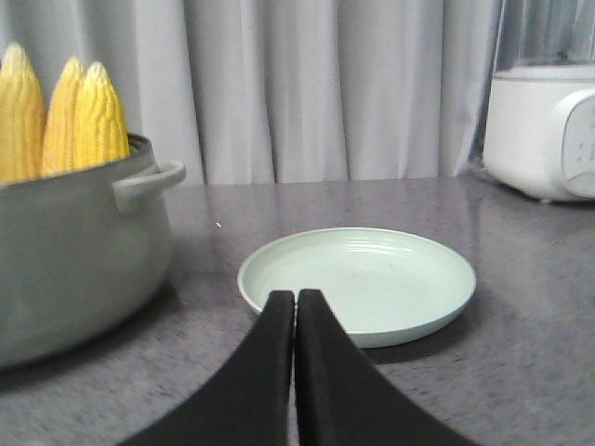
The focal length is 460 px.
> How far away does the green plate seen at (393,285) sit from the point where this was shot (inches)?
approx. 16.4 inches
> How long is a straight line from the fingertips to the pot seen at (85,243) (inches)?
approx. 10.3 inches
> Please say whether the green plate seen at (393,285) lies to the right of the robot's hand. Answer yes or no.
yes
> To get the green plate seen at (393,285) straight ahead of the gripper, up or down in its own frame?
down
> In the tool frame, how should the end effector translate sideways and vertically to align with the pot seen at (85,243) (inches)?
left: 5.9 inches / down: 2.8 inches
